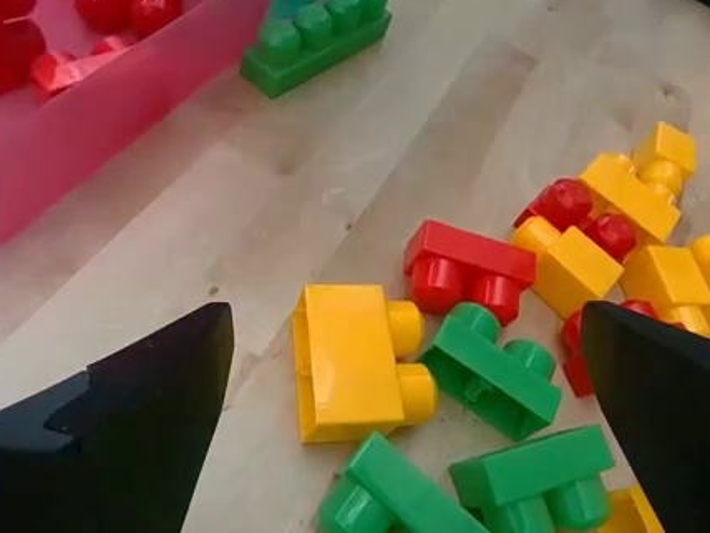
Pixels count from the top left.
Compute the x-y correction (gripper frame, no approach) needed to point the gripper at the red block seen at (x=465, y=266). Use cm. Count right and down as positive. (4.8, 5.3)
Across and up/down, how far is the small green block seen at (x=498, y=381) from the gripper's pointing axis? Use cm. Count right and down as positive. (5.6, 8.9)
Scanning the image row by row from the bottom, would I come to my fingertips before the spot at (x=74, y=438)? no
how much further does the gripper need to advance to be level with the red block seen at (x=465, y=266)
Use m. 0.161
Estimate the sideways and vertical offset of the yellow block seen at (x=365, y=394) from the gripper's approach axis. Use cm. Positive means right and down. (-0.5, 8.4)
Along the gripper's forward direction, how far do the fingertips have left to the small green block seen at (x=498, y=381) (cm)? 11.3
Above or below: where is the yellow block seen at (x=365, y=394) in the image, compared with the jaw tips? below
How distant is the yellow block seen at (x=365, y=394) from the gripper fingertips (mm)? 127
